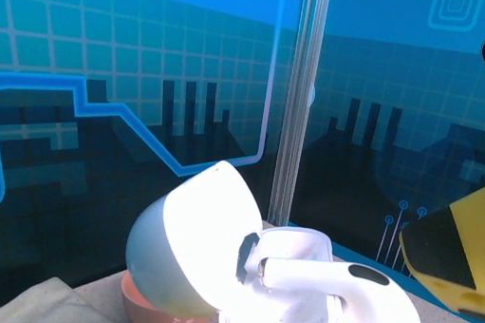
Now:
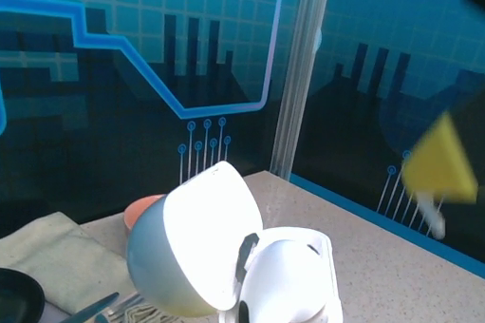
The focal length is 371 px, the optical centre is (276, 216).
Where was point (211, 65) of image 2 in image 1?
[208, 123]
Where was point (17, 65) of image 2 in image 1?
[18, 137]
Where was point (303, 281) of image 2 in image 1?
moved
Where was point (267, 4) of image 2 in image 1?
[262, 64]
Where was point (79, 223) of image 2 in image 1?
[75, 287]
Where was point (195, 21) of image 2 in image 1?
[192, 84]
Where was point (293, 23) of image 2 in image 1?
[287, 80]
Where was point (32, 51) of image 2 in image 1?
[34, 123]
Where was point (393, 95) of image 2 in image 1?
[387, 147]
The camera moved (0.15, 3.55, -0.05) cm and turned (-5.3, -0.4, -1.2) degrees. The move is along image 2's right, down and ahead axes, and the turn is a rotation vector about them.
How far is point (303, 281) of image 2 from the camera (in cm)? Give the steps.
Match in image 1: it moved, so can't triangulate
Depth ≈ 6.0 cm
